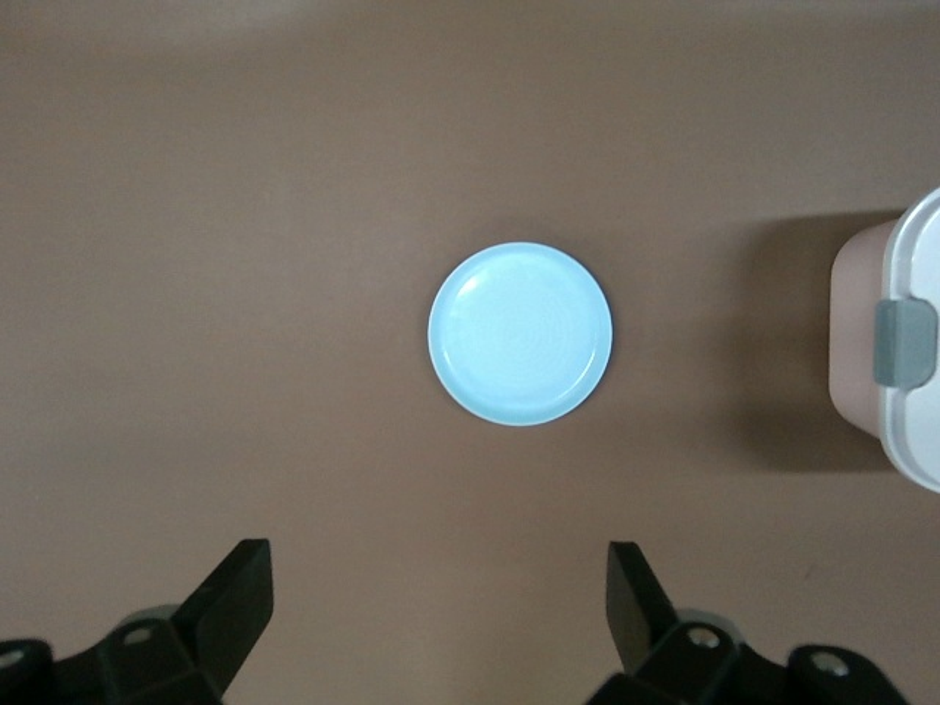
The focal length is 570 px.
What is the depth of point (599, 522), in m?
0.61
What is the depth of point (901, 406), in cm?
42.2
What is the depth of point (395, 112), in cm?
58.1
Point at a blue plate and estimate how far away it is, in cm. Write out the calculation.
Position in the image: (520, 331)
Edges: (429, 334), (611, 334)
Size in the image = 611 - 429 = 182 px
Physical size ≈ 18.5 cm
Depth = focal length · physical size / size in the image = 570 · 18.5 / 182 = 57.9 cm
